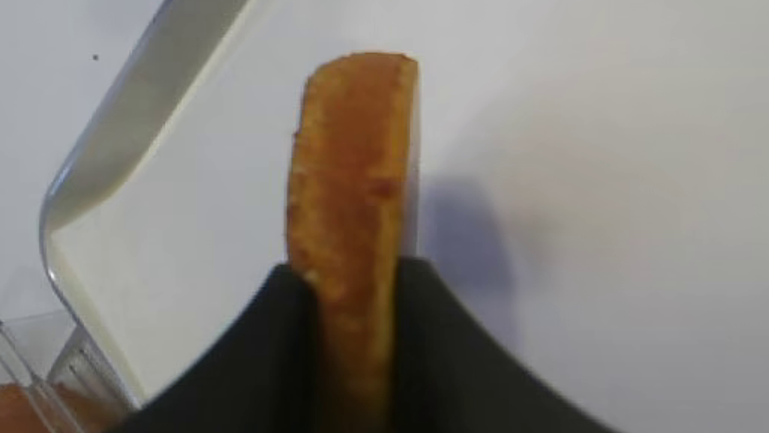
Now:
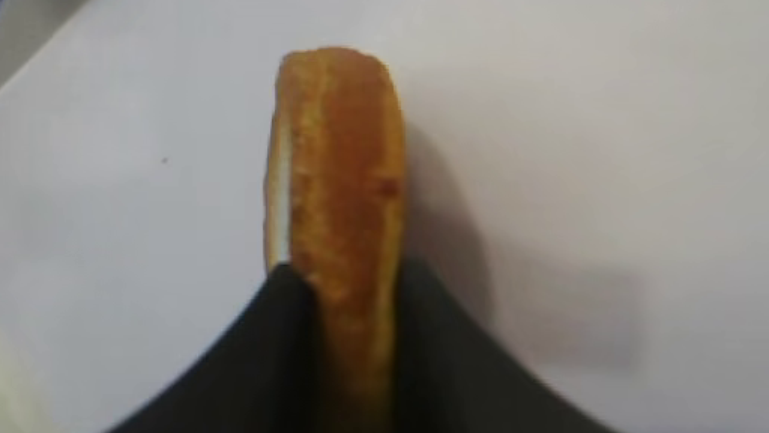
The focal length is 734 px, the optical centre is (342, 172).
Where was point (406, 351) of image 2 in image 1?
on the gripper
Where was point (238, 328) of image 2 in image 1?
on the gripper
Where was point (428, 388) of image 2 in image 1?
on the gripper
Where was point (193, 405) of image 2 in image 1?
on the gripper
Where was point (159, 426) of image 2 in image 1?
on the gripper
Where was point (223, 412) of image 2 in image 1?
on the gripper
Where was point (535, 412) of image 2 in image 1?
on the gripper
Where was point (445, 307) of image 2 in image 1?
on the gripper
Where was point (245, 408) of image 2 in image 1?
on the gripper
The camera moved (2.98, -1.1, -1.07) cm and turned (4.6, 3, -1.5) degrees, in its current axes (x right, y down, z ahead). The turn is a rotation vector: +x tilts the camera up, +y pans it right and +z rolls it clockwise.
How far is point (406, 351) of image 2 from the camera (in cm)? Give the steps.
Match in image 1: it moves with the camera, so can't triangulate
Depth by eye ≈ 9.9 cm
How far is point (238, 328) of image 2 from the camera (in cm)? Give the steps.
Match in image 1: it moves with the camera, so can't triangulate
Depth by eye ≈ 9.5 cm
